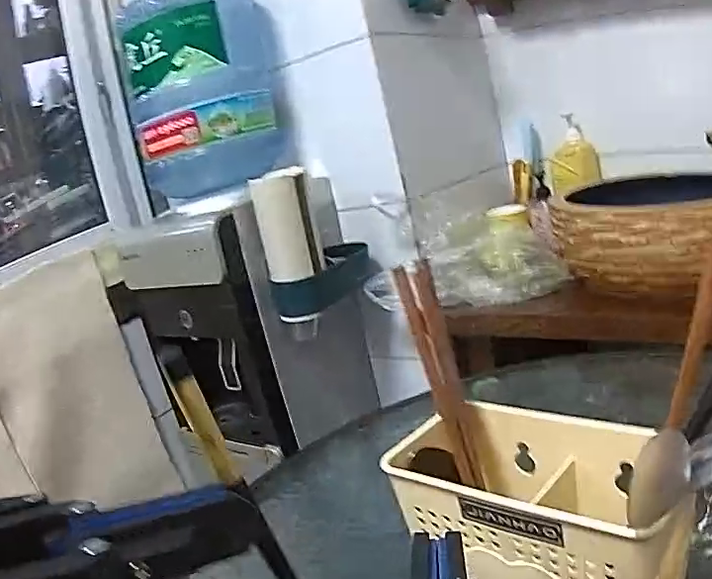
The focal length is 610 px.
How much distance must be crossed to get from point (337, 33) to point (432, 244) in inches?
16.23

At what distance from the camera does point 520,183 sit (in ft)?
4.10

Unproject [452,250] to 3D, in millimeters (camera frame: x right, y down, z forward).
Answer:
(160, -66, 1016)

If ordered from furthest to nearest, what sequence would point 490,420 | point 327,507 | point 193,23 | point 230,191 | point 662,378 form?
point 230,191 > point 193,23 > point 662,378 > point 327,507 > point 490,420

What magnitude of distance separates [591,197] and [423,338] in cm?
87.3

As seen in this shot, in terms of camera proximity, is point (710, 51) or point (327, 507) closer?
point (327, 507)

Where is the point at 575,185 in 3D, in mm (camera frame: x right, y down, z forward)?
(429, -218, 1155)

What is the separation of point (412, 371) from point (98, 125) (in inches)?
32.09

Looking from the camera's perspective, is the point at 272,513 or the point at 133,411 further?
the point at 133,411

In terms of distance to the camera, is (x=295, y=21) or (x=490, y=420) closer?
(x=490, y=420)

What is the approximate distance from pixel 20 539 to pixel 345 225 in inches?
39.53

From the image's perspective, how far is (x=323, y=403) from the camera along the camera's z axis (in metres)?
1.10

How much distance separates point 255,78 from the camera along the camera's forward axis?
1024 millimetres

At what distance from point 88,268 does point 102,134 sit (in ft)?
0.92

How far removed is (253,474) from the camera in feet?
3.60

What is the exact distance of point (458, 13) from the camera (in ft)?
3.89

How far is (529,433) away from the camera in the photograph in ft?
0.99

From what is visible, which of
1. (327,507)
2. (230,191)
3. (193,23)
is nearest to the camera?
(327,507)

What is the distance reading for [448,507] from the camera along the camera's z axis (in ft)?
0.86

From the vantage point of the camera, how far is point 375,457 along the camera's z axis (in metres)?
0.60

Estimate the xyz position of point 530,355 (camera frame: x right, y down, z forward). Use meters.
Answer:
(0.303, 0.112, 1.028)

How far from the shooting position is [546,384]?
66.0cm

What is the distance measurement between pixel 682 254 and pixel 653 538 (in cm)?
67.0
